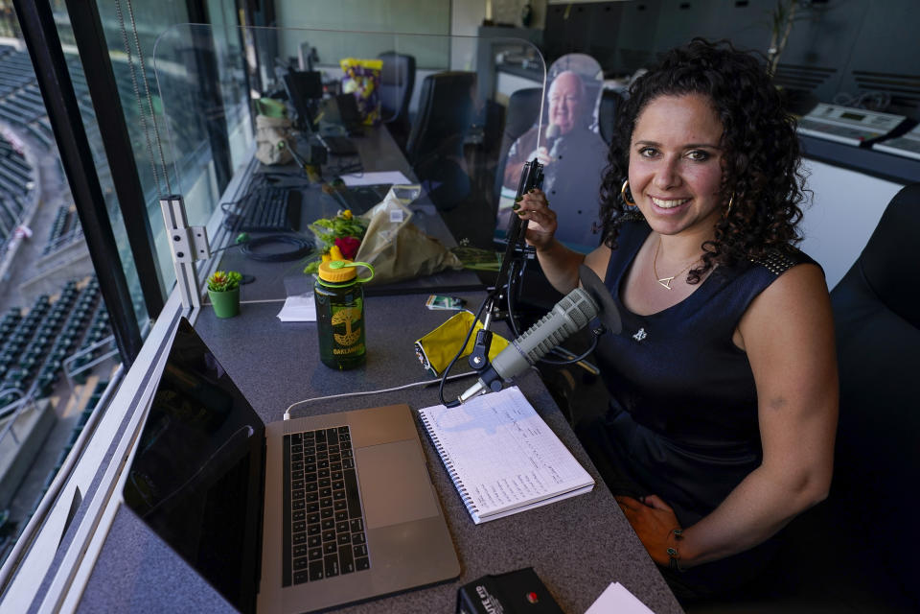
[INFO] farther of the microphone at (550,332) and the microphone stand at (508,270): microphone stand
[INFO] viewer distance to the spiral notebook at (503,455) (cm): 95.4
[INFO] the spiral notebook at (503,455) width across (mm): 198
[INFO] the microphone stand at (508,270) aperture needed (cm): 4.4
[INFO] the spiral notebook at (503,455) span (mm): 285
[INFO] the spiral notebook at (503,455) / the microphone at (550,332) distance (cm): 21.4
